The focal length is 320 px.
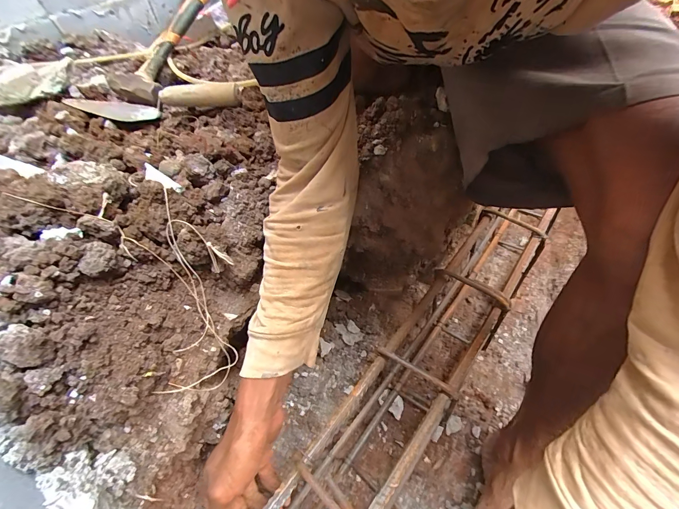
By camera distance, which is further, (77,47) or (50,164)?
(77,47)

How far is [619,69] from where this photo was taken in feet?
0.858

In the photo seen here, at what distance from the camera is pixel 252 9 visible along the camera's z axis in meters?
0.246

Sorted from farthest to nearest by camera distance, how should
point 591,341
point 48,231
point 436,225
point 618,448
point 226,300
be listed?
point 436,225 > point 226,300 > point 48,231 > point 591,341 > point 618,448

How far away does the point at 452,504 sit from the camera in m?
0.495

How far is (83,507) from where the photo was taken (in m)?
0.270

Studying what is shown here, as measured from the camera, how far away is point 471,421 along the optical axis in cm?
58.2

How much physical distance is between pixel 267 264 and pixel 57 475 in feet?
0.807

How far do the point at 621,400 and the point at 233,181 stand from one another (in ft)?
1.398

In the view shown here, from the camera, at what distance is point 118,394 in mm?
302

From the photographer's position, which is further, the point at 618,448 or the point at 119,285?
the point at 119,285

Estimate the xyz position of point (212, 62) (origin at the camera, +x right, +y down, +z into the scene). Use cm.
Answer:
(-28.2, -42.6, 71.3)

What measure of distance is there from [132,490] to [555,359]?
0.452m

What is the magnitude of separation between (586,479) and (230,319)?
1.190 ft

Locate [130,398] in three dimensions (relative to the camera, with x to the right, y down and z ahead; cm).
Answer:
(-20.0, 13.8, 30.8)

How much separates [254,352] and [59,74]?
742 mm

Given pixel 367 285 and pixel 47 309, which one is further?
pixel 367 285

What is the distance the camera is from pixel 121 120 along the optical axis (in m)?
0.526

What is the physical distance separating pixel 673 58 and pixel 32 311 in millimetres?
564

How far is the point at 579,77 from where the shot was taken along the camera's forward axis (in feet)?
0.927

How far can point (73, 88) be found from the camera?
0.676m

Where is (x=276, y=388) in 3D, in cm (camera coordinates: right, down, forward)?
(-6.6, 14.0, 33.5)

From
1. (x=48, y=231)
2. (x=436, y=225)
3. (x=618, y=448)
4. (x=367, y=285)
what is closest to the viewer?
(x=618, y=448)
